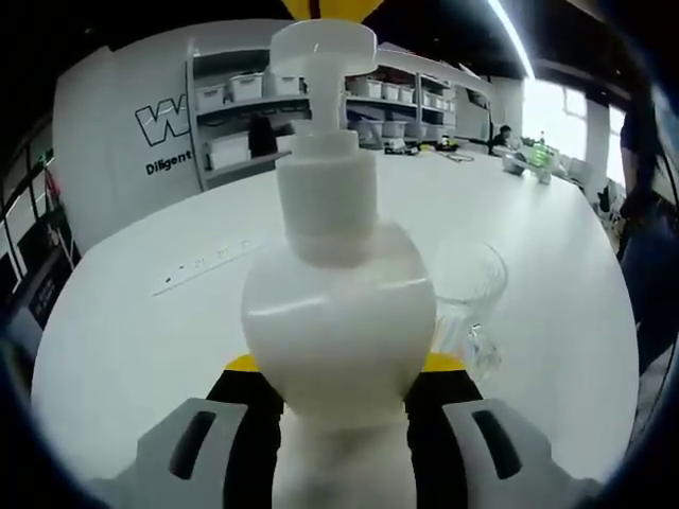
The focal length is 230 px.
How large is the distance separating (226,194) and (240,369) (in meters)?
0.700

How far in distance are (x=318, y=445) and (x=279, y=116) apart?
3129 millimetres

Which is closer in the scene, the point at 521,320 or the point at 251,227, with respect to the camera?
the point at 521,320

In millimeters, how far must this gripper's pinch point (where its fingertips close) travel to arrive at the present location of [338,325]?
68

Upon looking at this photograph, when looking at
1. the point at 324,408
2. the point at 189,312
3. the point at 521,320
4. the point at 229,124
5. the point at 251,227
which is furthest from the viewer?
the point at 229,124

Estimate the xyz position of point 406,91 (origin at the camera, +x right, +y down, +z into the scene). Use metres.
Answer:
(0.917, -2.421, 2.586)

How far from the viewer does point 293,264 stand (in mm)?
72

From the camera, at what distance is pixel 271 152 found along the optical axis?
230.8 centimetres

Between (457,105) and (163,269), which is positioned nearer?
(163,269)

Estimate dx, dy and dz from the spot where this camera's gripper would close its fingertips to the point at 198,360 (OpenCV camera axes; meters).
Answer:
(-0.132, 0.046, 0.034)

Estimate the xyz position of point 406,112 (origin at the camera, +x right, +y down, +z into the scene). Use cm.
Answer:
(104.2, -239.3, 312.6)

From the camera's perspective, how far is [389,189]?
52.7cm

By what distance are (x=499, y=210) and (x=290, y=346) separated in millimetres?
505

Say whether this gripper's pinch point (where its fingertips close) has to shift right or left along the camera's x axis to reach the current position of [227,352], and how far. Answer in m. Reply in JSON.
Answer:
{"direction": "left", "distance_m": 0.103}

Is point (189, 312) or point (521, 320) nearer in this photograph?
point (521, 320)

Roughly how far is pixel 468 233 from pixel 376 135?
2.418m

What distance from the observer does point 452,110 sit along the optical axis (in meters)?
3.452

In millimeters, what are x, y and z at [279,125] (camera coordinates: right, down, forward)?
(-842, -1673, 2466)

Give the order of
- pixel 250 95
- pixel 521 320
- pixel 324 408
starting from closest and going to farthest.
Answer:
pixel 324 408 < pixel 521 320 < pixel 250 95

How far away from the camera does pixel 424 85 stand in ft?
9.592

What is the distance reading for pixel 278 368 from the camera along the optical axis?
68 mm

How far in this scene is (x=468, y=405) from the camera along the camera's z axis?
5.6 cm

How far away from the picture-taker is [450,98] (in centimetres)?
328.3

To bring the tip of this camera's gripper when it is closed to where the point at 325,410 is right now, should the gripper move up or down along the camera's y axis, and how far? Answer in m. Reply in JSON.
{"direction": "down", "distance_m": 0.022}

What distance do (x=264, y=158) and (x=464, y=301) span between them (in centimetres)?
228.2

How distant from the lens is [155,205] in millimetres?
1939

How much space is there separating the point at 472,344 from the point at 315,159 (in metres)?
0.188
